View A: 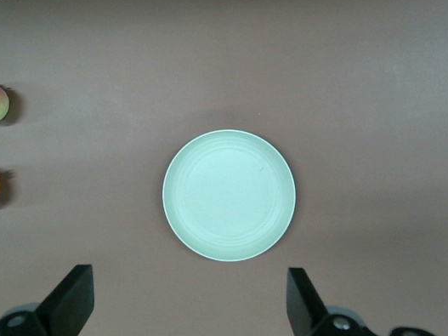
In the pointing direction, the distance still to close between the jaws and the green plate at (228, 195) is 41 cm.
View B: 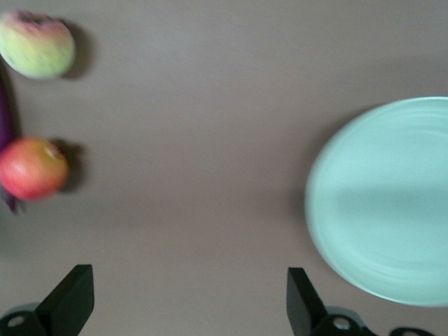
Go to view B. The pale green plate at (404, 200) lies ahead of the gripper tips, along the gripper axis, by 19 cm.
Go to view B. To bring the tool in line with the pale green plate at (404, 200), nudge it right.
